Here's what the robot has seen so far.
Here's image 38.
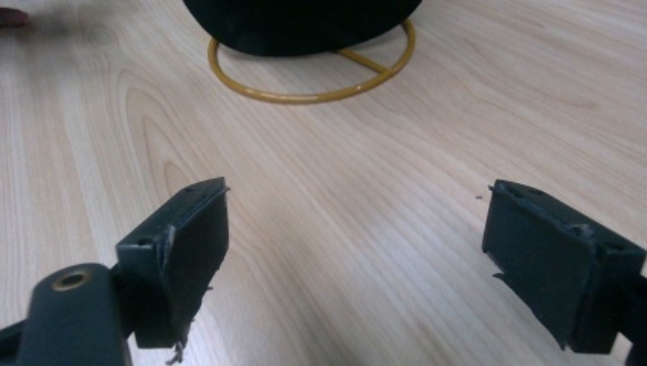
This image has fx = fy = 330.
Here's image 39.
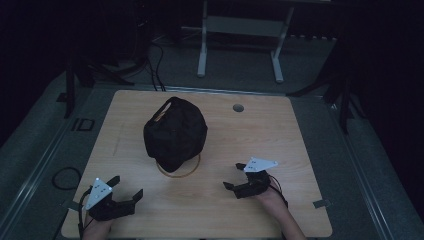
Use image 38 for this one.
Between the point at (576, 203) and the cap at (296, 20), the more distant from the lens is the cap at (296, 20).
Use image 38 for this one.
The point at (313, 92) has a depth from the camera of 0.222 m.
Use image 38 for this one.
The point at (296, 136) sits 0.197 m from the camera.
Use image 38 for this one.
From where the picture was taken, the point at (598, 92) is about 0.205 m away.
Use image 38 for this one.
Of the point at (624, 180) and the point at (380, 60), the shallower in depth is the point at (624, 180).
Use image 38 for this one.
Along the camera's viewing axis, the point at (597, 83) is 0.210 m out.
